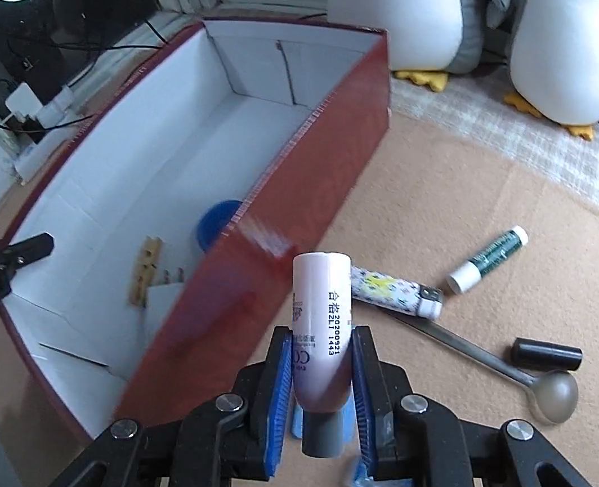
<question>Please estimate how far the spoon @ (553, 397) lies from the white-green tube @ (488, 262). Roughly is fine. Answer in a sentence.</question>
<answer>The vector from the spoon @ (553, 397) to the white-green tube @ (488, 262) has a length of 106 millimetres.</answer>
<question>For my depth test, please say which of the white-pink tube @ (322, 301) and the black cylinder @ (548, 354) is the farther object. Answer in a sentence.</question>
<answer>Between the white-pink tube @ (322, 301) and the black cylinder @ (548, 354), the object deeper in the scene is the black cylinder.</answer>
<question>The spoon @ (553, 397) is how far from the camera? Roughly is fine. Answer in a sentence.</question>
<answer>The camera sees the spoon @ (553, 397) at a depth of 166 millimetres.</answer>
